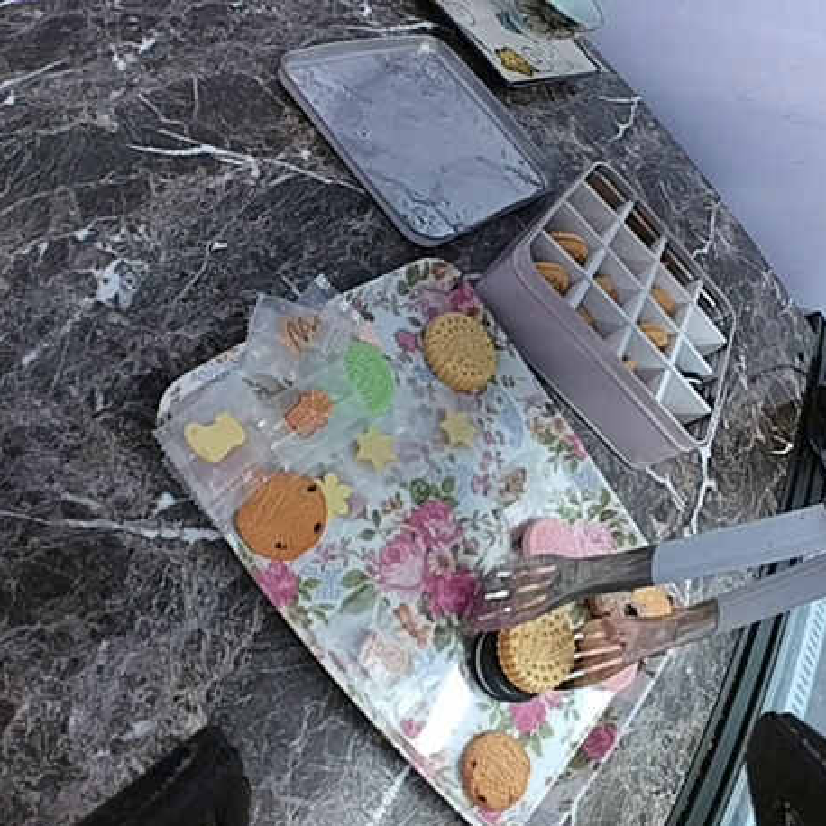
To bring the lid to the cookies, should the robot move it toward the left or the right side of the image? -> Right.
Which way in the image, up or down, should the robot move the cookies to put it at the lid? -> Up.
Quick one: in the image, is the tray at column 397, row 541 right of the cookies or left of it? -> Left.
